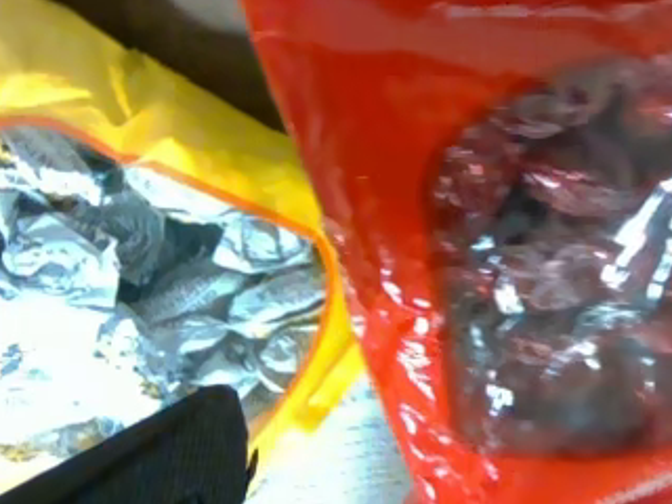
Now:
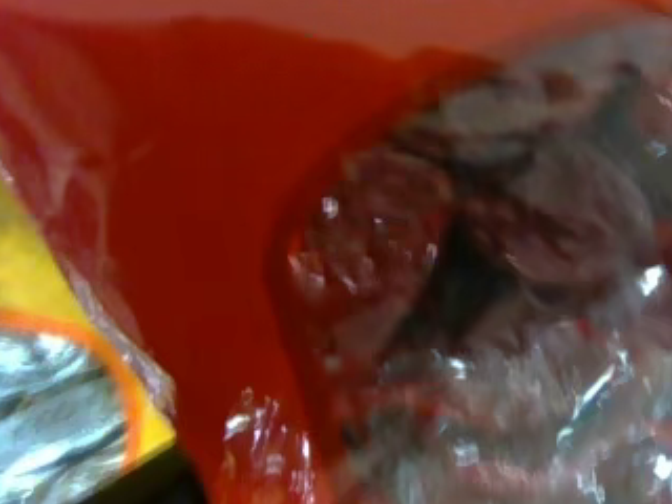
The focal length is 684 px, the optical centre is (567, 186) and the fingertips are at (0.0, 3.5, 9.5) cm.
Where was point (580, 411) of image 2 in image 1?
[586, 303]
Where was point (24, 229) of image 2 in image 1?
[292, 165]
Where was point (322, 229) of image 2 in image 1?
[448, 170]
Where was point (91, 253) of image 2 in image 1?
[331, 171]
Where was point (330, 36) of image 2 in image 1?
[459, 63]
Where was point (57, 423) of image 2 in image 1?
[285, 290]
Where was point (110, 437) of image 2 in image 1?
[313, 306]
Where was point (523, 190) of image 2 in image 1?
[556, 156]
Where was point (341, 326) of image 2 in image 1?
[452, 229]
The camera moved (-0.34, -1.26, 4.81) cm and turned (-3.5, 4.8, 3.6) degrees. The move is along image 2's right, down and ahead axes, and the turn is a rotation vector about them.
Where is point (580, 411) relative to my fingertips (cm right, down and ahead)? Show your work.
Same point in image 1: (586, 303)
Lens distortion: small
Corrected for the turn = (586, 303) rotated by (3.5, -4.8, -3.6) degrees = (535, 261)
Shift in y = 261 − 411 = -150 px
Pixels from centre = 261 − 186 = 75 px
Depth = (focal length × move down − pixels from centre × move ahead) / shift = (684 × (-1.26) − 75 × 4.81) / (-150) = (-861.84 − 360.75) / (-150) = -1222.59 / (-150) = 8.2 cm
Right of the camera = (x − centre x) × depth / focal length = (580 − 567) × 8.2 / 684 = 0.2 cm
Down from the camera = (y − centre y) × depth / focal length = (411 − 186) × 8.2 / 684 = 2.7 cm
Offset = (right, down, depth) − fingertips = (0.2, 2.7, 8.2) − (0.0, 3.5, 9.5) = (0.2, -0.8, -1.3) cm
Would closing now pinch that exact spot? maybe
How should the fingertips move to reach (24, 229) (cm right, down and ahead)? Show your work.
Same point in image 1: (292, 165)
Lens distortion: small
Corrected for the turn = (292, 165) rotated by (3.5, -4.8, -3.6) degrees = (220, 141)
Shift in x = 220 − 24 = 196 px
Pixels from centre = 220 − 567 = -347 px
Depth = (focal length × move right − pixels from centre × move ahead) / shift = (684 × (-0.34) − (-347) × 4.81) / 196 = (-232.56 − (-1669.07)) / 196 = 1436.51 / 196 = 7.3 cm
Right of the camera = (x − centre x) × depth / focal length = (24 − 567) × 7.3 / 684 = -5.8 cm
Down from the camera = (y − centre y) × depth / focal length = (229 − 186) × 7.3 / 684 = 0.5 cm
Offset = (right, down, depth) − fingertips = (-5.8, 0.5, 7.3) − (0.0, 3.5, 9.5) = (-5.8, -3.0, -2.2) cm
Would closing now pinch that exact spot? no
